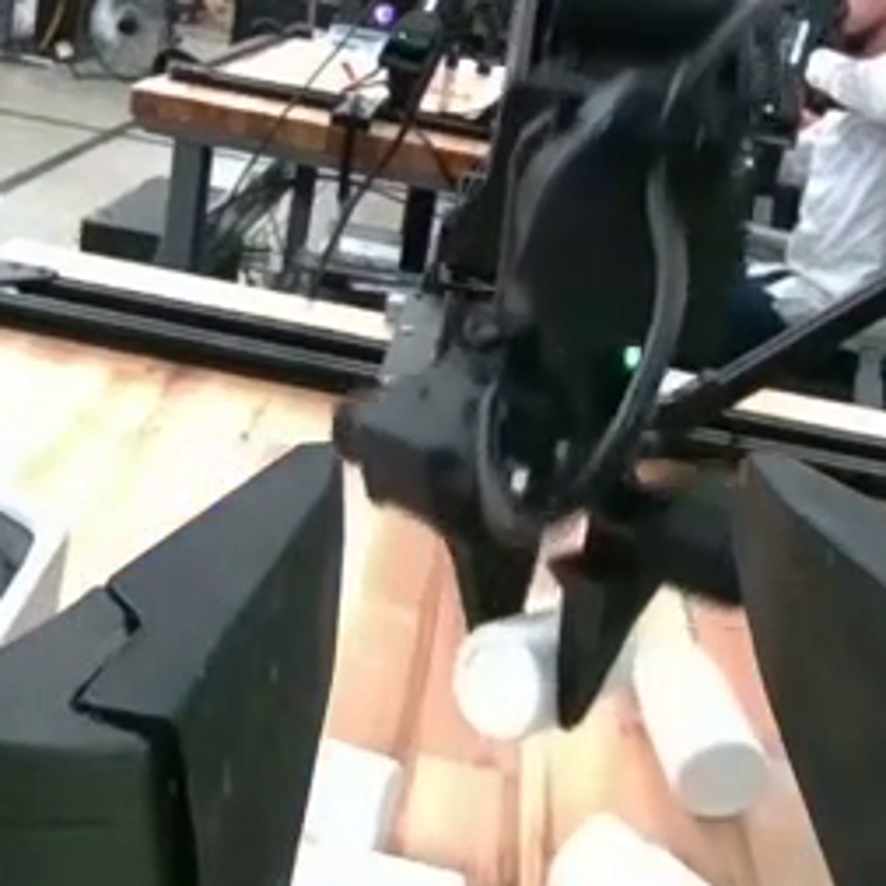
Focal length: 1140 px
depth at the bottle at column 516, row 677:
0.398 meters
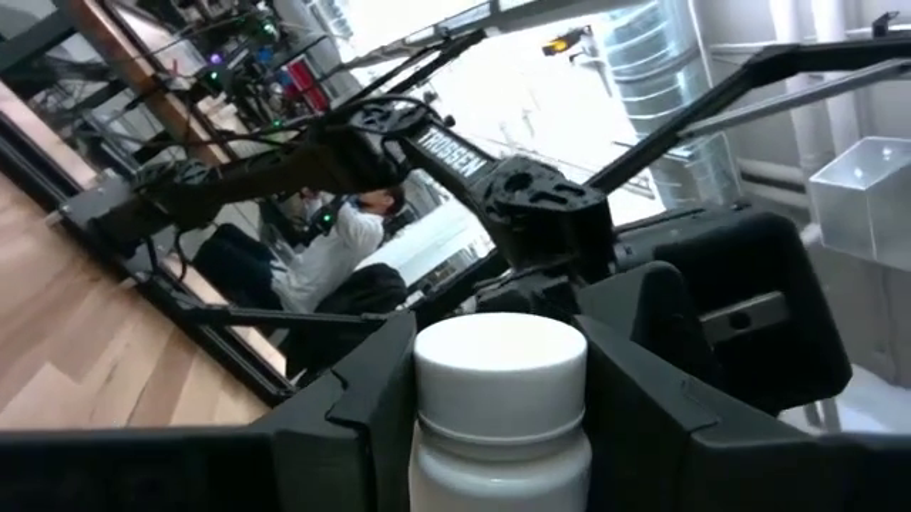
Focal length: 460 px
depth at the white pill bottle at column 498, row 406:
0.082 meters
